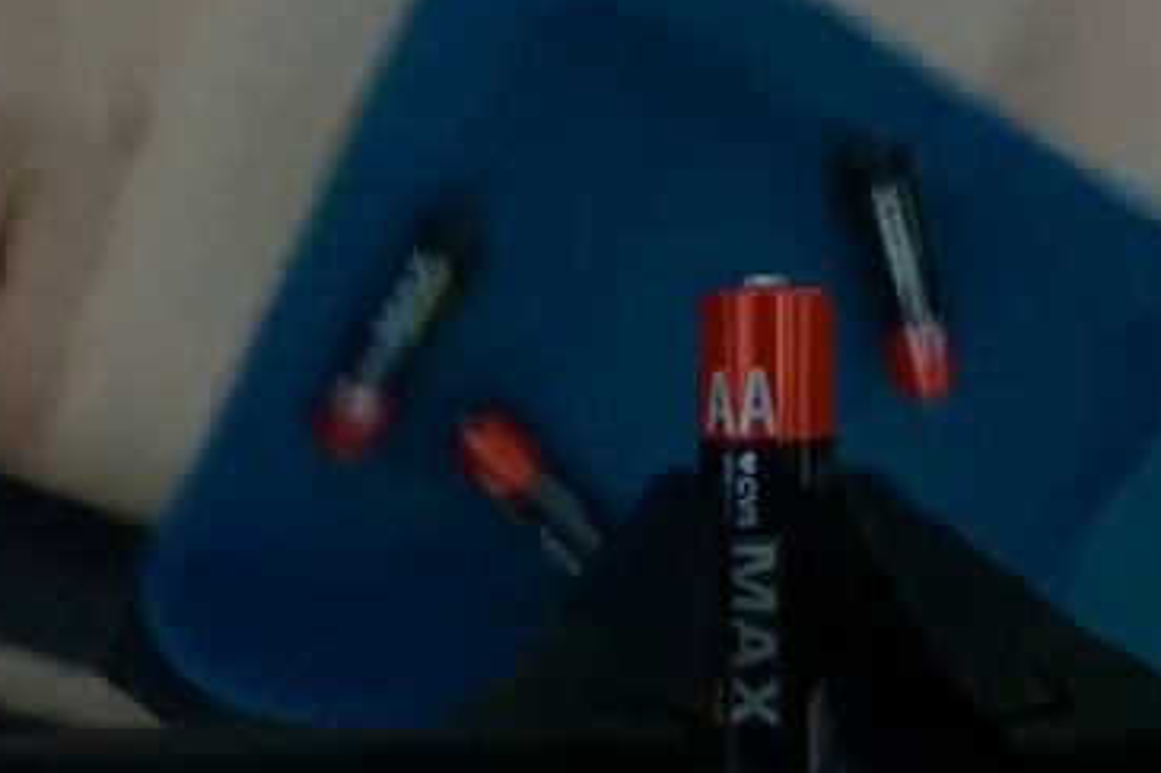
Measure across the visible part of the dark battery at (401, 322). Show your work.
True size ~ 4.8 cm
Opposite edges: (330, 451), (453, 232)
Apparent size = sqrt((453 - 330)**2 + (451 - 232)**2) = 251 px
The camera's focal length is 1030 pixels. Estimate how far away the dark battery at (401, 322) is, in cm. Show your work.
Distance from the camera = focal length * true size / apparent size = 1030 * 4.8 / 251 = 19.7 cm
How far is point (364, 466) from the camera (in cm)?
20.9
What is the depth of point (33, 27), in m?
0.179
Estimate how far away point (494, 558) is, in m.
0.219
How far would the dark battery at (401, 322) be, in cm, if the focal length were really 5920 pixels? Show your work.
Distance from the camera = focal length * true size / apparent size = 5920 * 4.8 / 251 = 113.2 cm
